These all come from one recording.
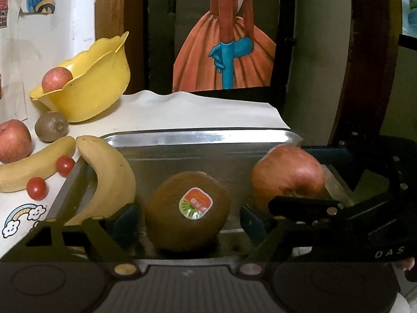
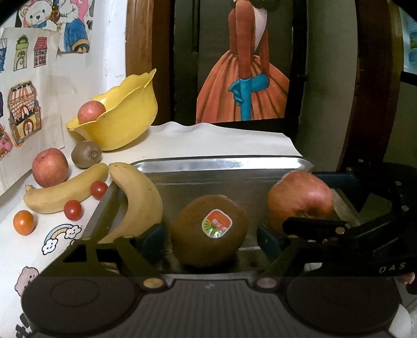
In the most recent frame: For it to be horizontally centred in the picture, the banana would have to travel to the right.
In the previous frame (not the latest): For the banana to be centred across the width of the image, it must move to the right.
